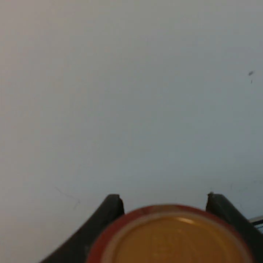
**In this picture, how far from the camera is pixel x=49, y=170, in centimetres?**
Close to 25.0 centimetres.

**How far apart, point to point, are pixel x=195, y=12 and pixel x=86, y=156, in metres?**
Just about 0.132 metres.

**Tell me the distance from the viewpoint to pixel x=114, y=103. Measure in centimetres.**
24.3 centimetres from the camera.

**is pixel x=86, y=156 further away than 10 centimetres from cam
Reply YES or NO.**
YES

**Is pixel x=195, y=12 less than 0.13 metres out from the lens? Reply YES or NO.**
NO

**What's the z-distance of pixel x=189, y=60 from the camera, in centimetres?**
Approximately 24.5 centimetres.

